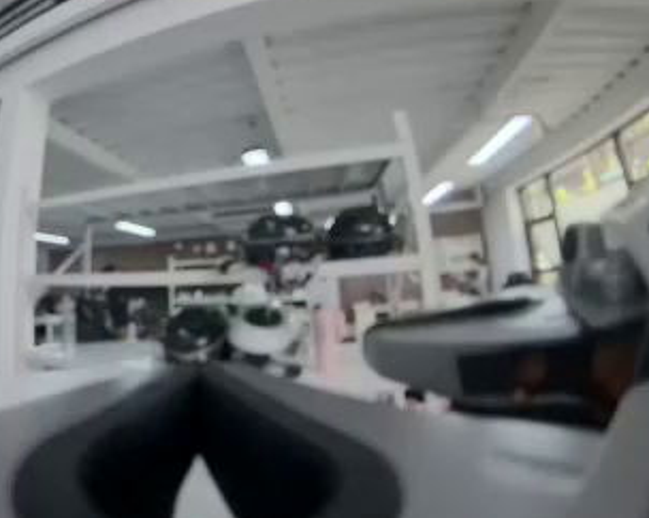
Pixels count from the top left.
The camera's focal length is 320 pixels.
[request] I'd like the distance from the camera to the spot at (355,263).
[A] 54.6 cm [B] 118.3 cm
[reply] [B]
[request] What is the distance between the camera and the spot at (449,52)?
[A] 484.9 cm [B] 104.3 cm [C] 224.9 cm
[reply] [C]
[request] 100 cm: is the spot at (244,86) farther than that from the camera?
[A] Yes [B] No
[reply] [A]
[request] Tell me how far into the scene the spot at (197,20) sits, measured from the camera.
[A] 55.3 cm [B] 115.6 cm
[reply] [B]
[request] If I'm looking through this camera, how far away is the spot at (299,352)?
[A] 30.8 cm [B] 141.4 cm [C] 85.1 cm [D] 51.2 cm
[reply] [B]
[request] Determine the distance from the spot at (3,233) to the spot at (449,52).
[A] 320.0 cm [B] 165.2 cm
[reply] [A]
